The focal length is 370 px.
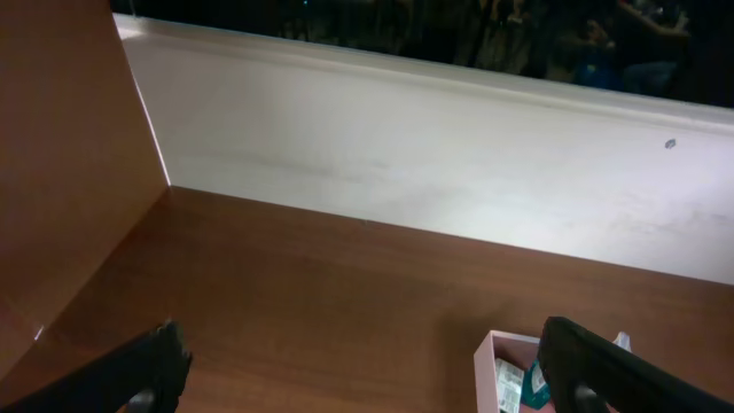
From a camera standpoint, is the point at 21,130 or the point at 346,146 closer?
the point at 21,130

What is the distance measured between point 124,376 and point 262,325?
2.189ft

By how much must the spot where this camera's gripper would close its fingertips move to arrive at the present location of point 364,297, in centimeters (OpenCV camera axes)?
(-0.9, 14.9, 66.5)

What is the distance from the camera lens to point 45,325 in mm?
643

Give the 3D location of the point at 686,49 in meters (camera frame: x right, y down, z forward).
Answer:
(0.547, -0.272, 0.635)

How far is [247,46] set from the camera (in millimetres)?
686

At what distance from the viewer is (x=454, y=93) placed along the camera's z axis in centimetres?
68.6

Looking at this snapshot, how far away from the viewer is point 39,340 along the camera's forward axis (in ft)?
2.074

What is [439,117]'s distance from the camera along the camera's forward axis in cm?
72.3

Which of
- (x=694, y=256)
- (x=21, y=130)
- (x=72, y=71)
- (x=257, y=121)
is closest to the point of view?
(x=21, y=130)

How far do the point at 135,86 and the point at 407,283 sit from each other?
2.314ft

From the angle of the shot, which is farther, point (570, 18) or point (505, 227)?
point (505, 227)

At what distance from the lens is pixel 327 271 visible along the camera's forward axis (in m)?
0.800

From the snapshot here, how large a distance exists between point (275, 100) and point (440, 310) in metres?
0.540

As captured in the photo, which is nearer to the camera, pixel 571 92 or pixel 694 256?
pixel 571 92

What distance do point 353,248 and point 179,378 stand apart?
0.762 m

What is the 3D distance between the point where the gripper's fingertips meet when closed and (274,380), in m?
0.607

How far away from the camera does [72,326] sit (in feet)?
2.147

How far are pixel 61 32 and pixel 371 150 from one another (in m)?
0.558

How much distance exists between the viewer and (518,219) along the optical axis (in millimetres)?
854

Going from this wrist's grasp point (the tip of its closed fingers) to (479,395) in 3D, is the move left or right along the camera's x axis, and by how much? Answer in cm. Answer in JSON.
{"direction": "right", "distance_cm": 18.8}

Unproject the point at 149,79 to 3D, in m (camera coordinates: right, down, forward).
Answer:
(-0.450, -0.264, 0.759)

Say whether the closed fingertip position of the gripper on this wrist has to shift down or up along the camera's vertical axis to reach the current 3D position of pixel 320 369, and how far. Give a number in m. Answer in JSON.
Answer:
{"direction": "down", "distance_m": 0.247}

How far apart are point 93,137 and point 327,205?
487 millimetres

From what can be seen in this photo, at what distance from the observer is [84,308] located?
682 mm

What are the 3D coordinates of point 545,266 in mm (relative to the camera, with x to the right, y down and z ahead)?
(413, 138, 868)

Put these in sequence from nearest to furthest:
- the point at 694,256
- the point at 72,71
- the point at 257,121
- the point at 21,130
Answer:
the point at 21,130 < the point at 72,71 < the point at 257,121 < the point at 694,256
